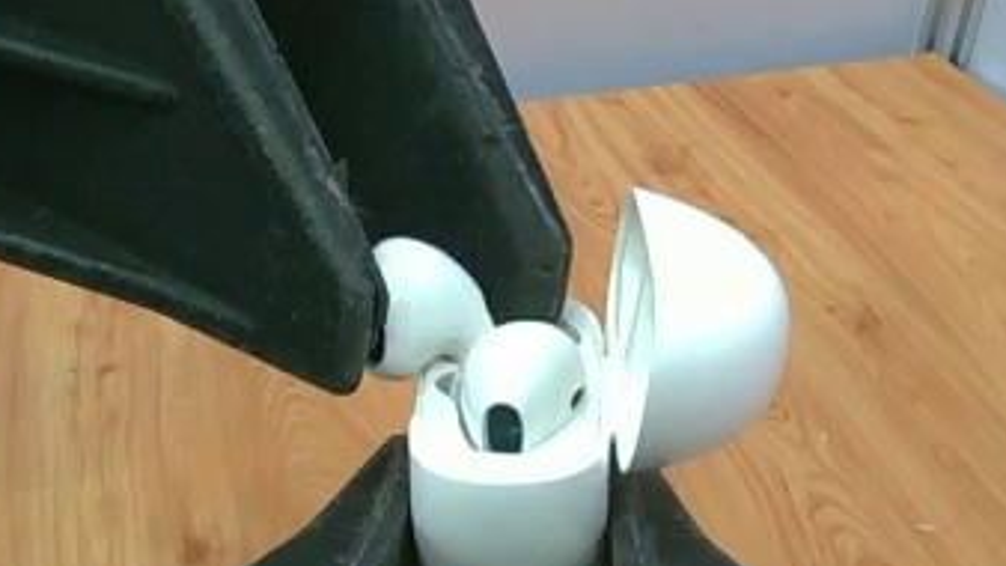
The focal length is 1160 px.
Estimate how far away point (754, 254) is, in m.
0.12
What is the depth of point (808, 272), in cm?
64.5
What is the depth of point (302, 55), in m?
0.16
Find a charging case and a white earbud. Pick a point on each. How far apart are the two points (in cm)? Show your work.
Charging case: pixel (686, 355), depth ≈ 11.0 cm
White earbud: pixel (522, 382), depth ≈ 11.6 cm
Gap across the image ≈ 1.6 cm
Depth gap = 11.6 - 11.0 = 0.6 cm
Distance = √(gap across the image² + depth gap²) = √(1.6² + 0.6²) = 1.7 cm
